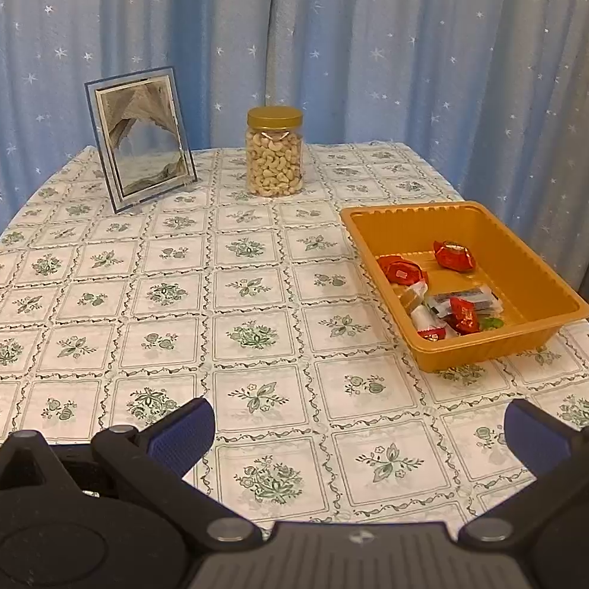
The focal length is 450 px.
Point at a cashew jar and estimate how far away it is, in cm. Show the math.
Pixel: (275, 151)
Edge pixels: (246, 151), (302, 152)
Apparent span = sqrt((302 - 246)^2 + (152 - 151)^2) = 56 px
Physical span: about 9.2 cm
Distance = focal length * physical span / apparent span = 450 * 9.2 / 56 = 73.9 cm
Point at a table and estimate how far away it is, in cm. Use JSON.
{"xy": [74, 335], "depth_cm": 42.3}
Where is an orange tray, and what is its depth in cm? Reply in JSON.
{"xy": [543, 281], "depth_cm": 48.7}
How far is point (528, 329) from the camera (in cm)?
40.0
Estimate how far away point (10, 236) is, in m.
0.564
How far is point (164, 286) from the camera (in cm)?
51.0
